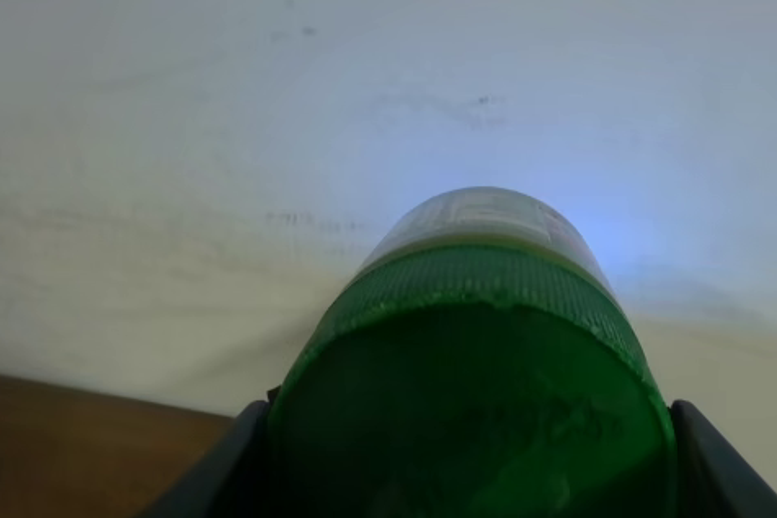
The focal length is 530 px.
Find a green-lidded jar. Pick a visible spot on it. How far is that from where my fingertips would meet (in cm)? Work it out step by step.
Where the fingertips would meet: at (459, 434), depth ≈ 9.5 cm
Green-lidded jar: at (470, 420), depth ≈ 7.1 cm
Forward = object depth − fingertip depth = 7.1 − 9.5 = -2.4 cm
Right of the fingertips ≈ 0.2 cm
Down from the fingertips ≈ -1.0 cm
Distance = √(forward² + right² + down²) = √((-2.4)² + 0.2² + (-1.0)²) = 2.6 cm
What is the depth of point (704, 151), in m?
0.184
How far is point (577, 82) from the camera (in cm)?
18.4
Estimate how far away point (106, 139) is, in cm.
25.0
